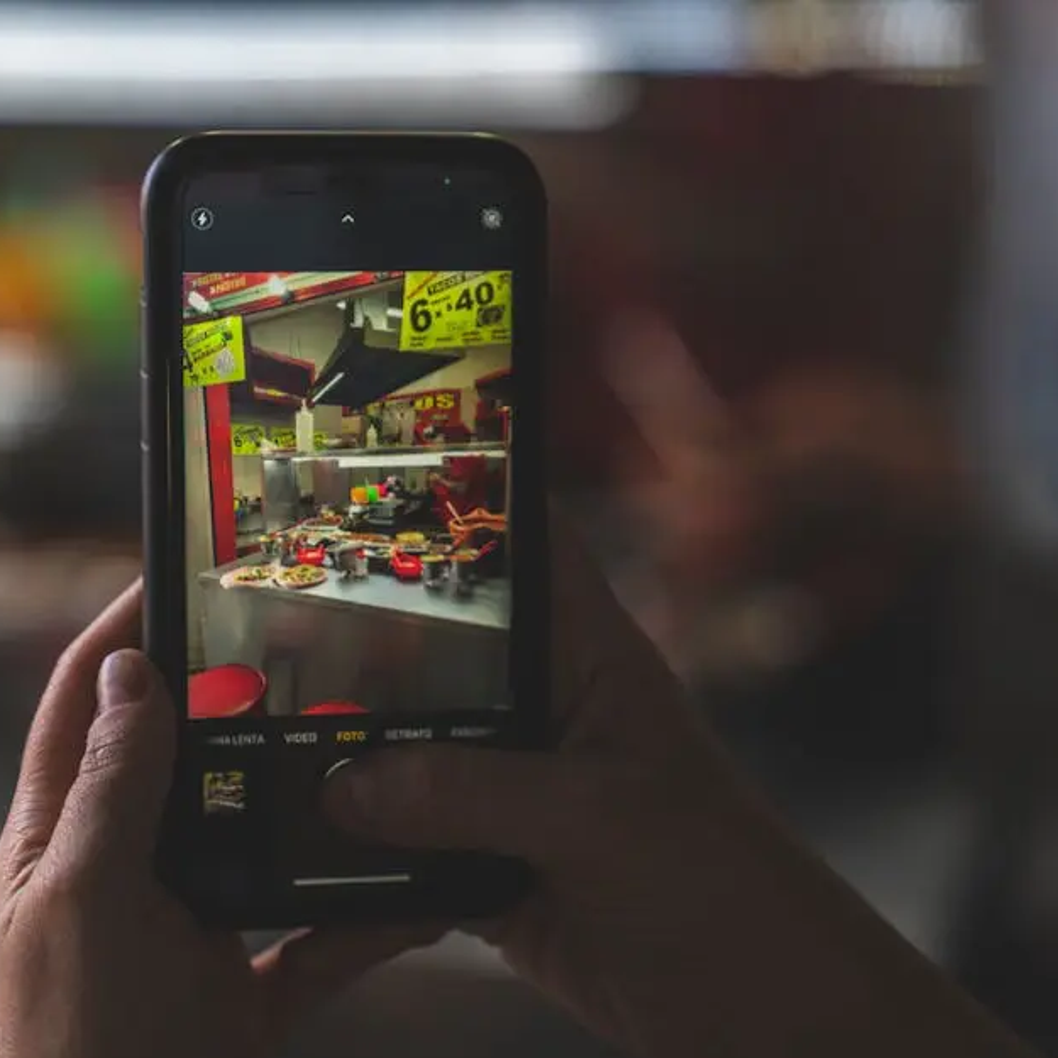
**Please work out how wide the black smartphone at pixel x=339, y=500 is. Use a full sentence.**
A grasp on the black smartphone at pixel x=339, y=500 requires a jaw opening of about 76 mm.

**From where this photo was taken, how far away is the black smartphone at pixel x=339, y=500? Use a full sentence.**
From the lens, the black smartphone at pixel x=339, y=500 is about 360 mm away.

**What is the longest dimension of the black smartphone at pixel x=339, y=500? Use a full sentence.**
The longest visible dimension of the black smartphone at pixel x=339, y=500 is 153 mm.

